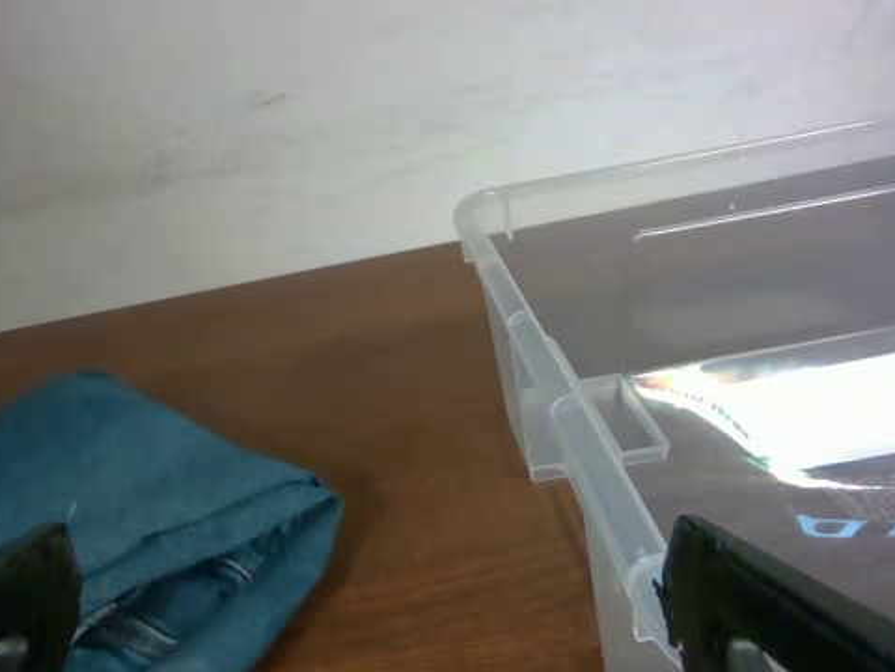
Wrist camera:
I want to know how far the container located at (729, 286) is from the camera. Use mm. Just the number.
356
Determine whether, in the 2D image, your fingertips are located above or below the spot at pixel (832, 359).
below
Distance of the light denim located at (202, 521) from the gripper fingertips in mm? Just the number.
193
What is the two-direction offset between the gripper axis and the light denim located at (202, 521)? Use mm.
left 76, down 118
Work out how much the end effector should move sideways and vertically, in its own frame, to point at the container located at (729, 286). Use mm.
right 209, down 57
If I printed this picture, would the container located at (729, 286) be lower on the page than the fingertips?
no
